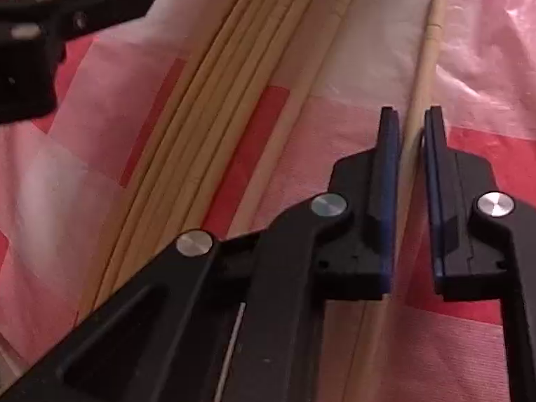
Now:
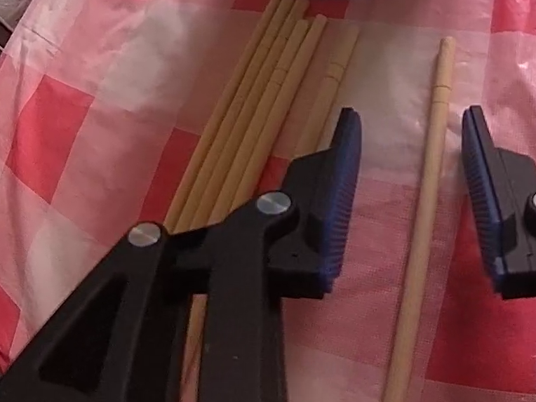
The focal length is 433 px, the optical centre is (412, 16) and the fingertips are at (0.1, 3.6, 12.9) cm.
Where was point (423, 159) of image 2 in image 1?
[412, 91]
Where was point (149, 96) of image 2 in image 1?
[154, 29]
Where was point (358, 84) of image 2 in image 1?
[357, 22]
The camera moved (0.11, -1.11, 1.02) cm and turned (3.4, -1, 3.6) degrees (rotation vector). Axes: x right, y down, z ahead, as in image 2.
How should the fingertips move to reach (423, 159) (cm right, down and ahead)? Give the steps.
Match in image 1: (412, 91)
Lens distortion: too large to triangulate
Depth by eye ≈ 12.5 cm
Right of the camera ≈ 0.3 cm
Down from the camera ≈ 4.3 cm
From the fingertips = (right, down, depth) - fingertips = (0.3, 4.3, 12.5) - (0.1, 3.6, 12.9) = (0.2, 0.7, -0.4) cm
Is that point where the fingertips would close? yes
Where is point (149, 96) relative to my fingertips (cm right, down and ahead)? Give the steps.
Match in image 1: (154, 29)
Lens distortion: too large to triangulate
Depth by eye ≈ 15.3 cm
Right of the camera ≈ -10.9 cm
Down from the camera ≈ 3.3 cm
From the fingertips = (right, down, depth) - fingertips = (-10.9, 3.3, 15.3) - (0.1, 3.6, 12.9) = (-11.0, -0.3, 2.4) cm
Is that point where the fingertips would close? no
